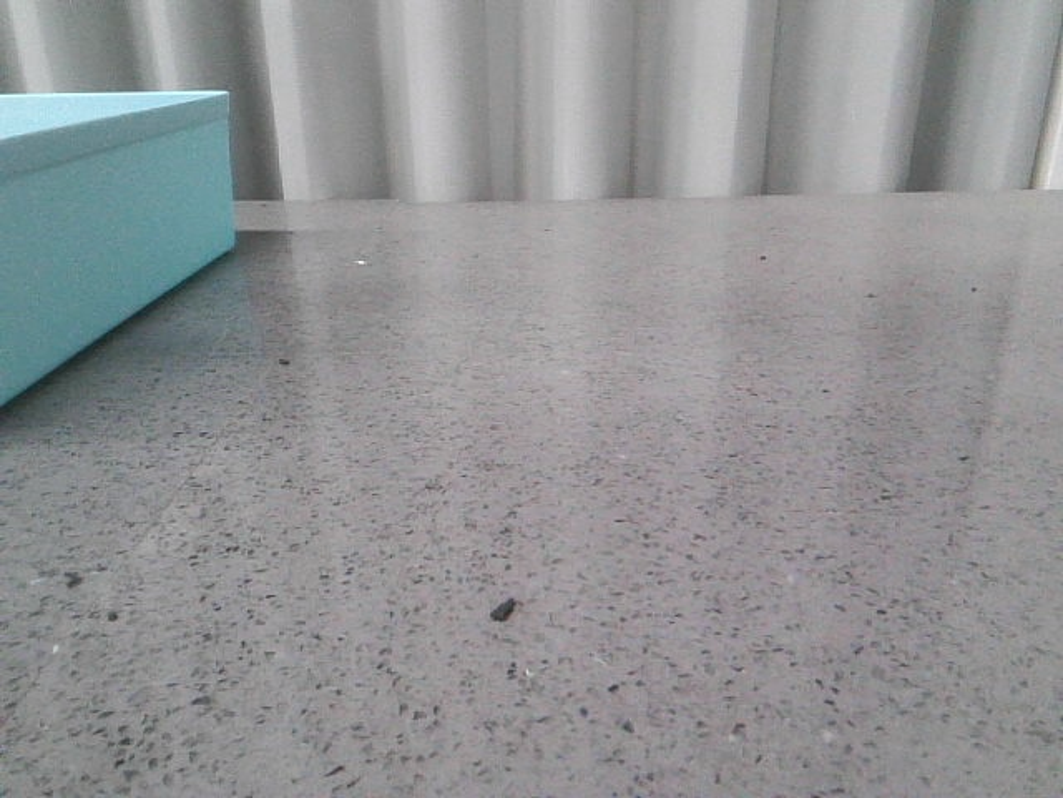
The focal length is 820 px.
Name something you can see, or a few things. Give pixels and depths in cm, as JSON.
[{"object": "grey pleated curtain", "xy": [329, 98], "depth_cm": 71.7}]
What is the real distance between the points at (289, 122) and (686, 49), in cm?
34.8
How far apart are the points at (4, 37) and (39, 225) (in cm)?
57.2
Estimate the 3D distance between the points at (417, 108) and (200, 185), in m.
0.247
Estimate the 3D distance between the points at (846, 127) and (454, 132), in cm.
34.2
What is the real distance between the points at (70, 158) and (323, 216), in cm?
37.0
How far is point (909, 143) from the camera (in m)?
0.789
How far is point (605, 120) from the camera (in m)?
0.710
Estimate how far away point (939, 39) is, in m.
0.751
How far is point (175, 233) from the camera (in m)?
0.477
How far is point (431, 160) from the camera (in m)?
0.708
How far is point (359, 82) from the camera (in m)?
0.744
